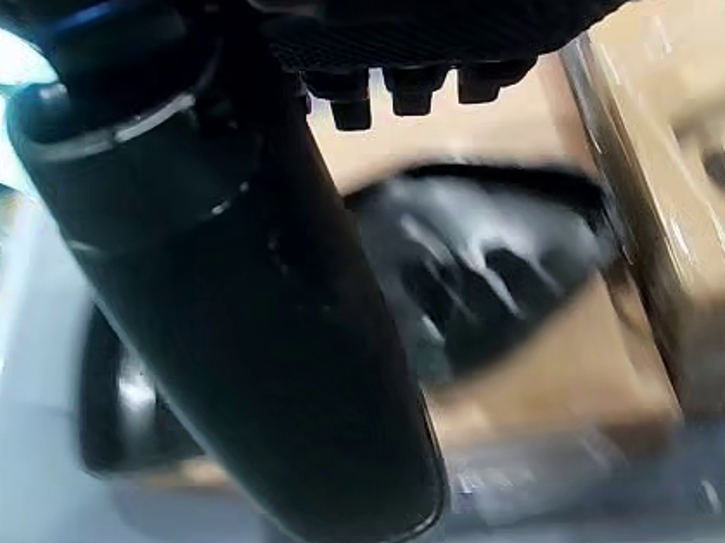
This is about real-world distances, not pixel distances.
**Question:** Say how far the spot at pixel [83, 37] is from the spot at pixel [511, 305].
**Answer:** 223 millimeters

**Question:** Report the depth value at the spot at pixel [83, 37].
**Answer:** 48 millimeters

**Question:** Compared to the spot at pixel [686, 149], how much farther from the lens is the spot at pixel [511, 305]?
**Answer:** 57 millimeters

